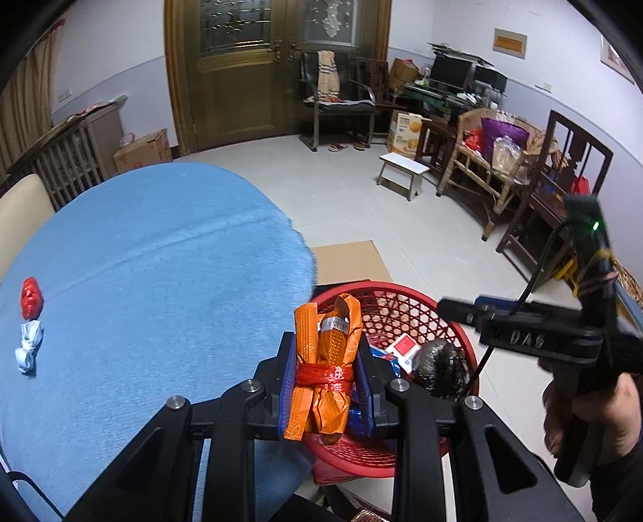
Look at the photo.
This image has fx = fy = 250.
The z-distance from the camera to the blue desk at [161, 261] is 10.7 in.
The surface at [300, 133] is at a depth of 95.2 in.
The surface at [320, 452] is at a depth of 6.6 in.
The real-world distance between the surface at [228, 295] and the surface at [107, 290] is approximately 7.3 in.
Between the surface at [228, 295] and the surface at [370, 405], the one lying at greater depth is the surface at [228, 295].
Seen from the camera, of the surface at [107, 290] and the surface at [325, 142] the further one is the surface at [325, 142].
